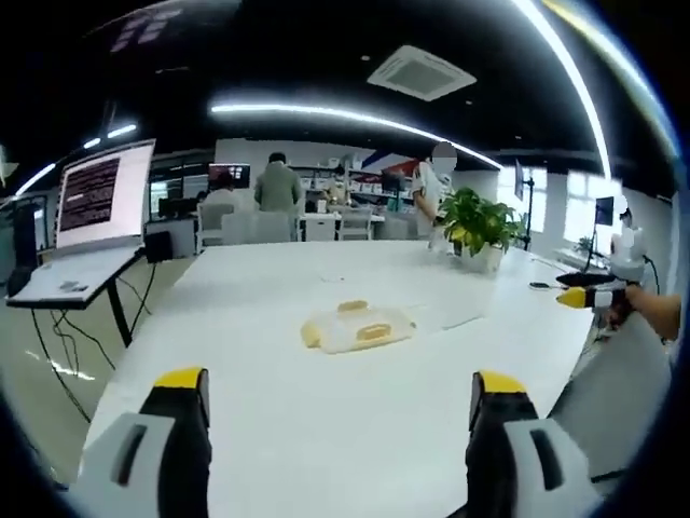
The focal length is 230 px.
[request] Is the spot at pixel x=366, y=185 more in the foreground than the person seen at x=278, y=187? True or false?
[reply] false
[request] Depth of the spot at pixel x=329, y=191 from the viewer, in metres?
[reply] 4.437 metres
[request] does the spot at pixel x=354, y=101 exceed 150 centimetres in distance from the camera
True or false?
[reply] true
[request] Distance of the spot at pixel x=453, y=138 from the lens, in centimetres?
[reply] 424.5 centimetres
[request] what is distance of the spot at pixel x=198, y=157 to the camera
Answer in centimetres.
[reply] 422.6 centimetres
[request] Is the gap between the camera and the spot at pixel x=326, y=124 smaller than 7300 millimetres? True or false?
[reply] true
